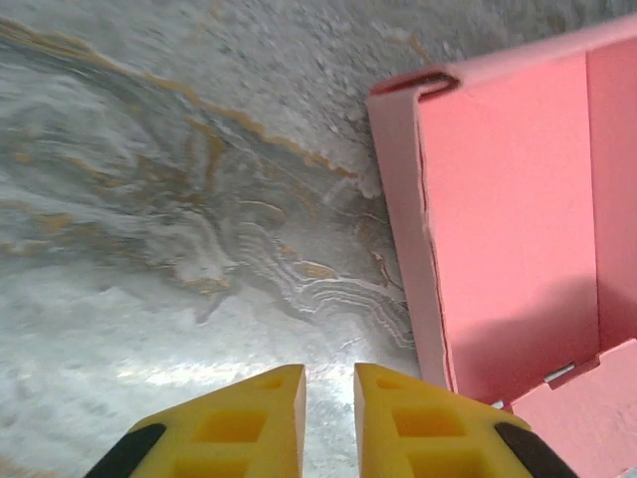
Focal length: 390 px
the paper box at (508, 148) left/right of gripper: Right
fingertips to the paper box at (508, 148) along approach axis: 3.4 inches
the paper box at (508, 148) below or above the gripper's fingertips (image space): Above
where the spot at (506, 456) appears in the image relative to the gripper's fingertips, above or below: Below
